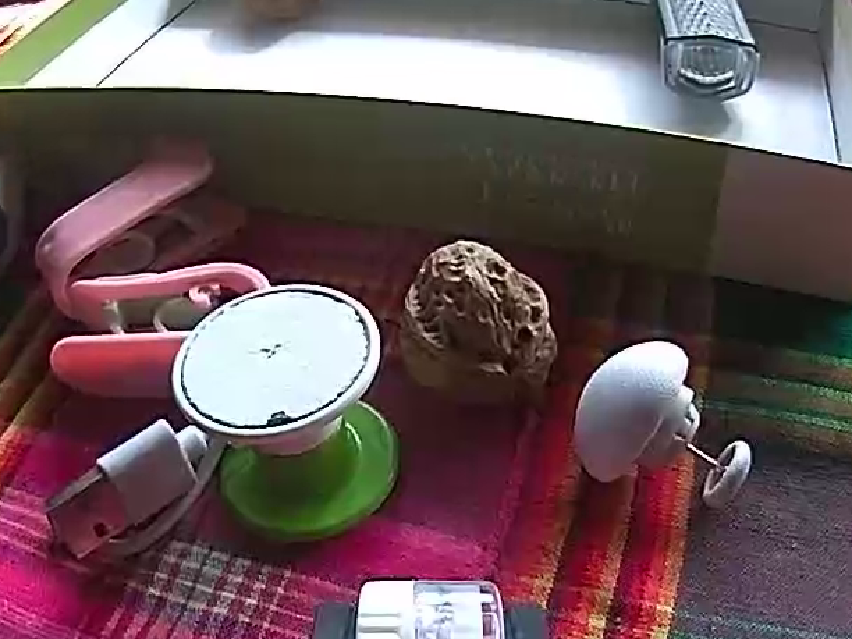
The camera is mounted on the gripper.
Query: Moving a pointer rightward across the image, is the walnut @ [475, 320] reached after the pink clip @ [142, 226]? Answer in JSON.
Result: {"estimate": "yes"}
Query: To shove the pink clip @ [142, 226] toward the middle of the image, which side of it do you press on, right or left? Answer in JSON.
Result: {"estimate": "left"}
